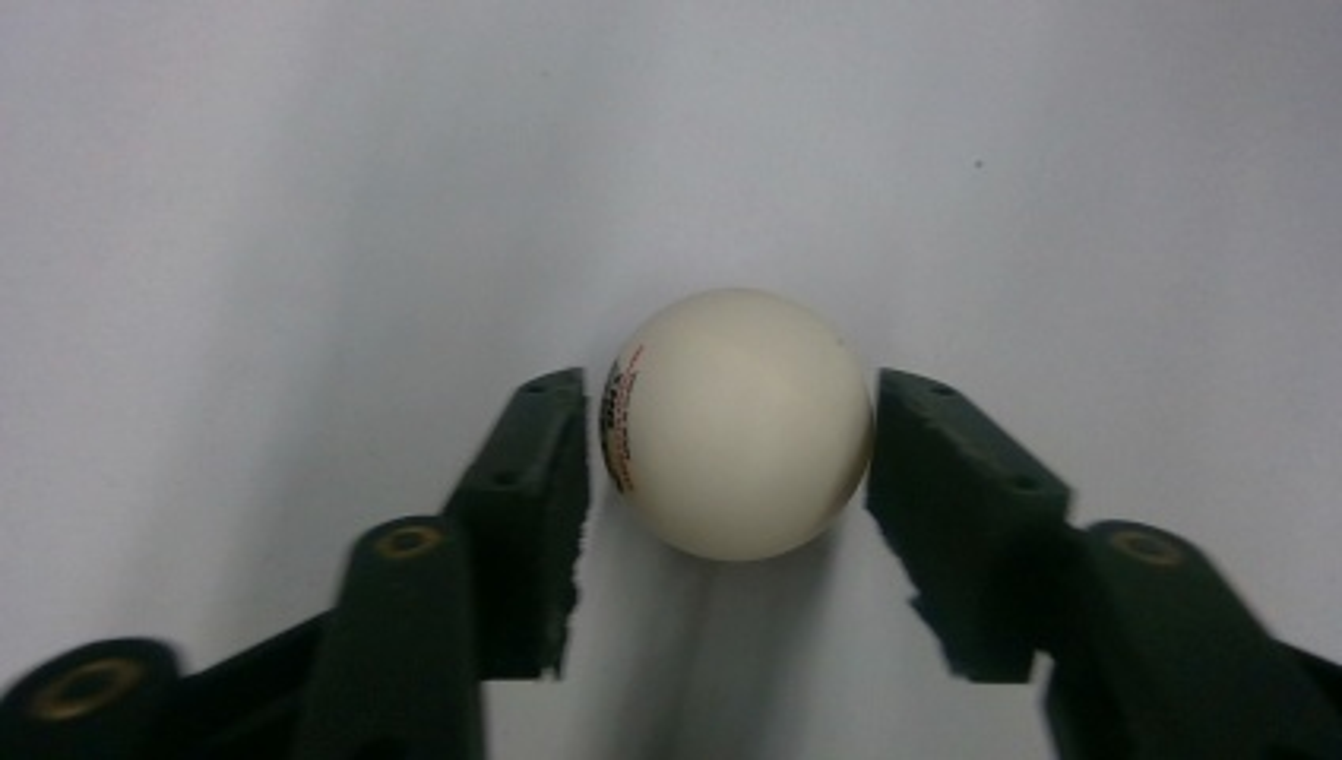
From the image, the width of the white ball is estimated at 1.3 inches.
